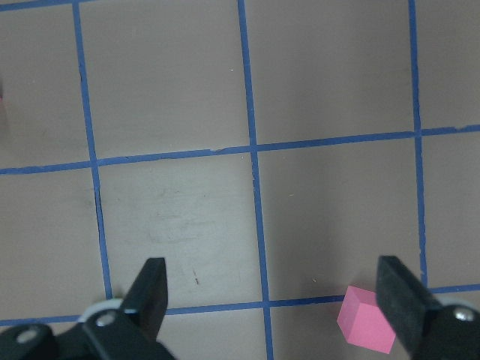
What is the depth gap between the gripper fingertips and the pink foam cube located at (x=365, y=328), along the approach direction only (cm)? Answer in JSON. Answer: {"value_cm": 27.6}
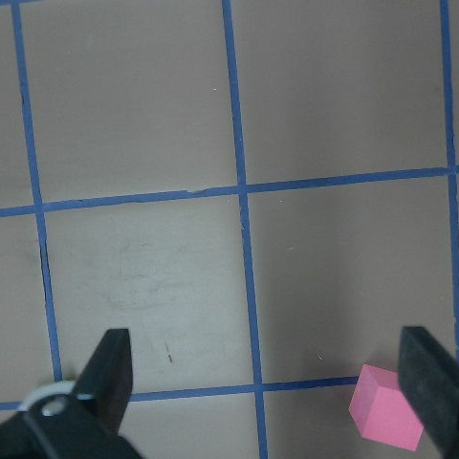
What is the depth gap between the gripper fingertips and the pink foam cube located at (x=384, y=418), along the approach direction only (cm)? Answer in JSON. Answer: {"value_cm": 27.6}
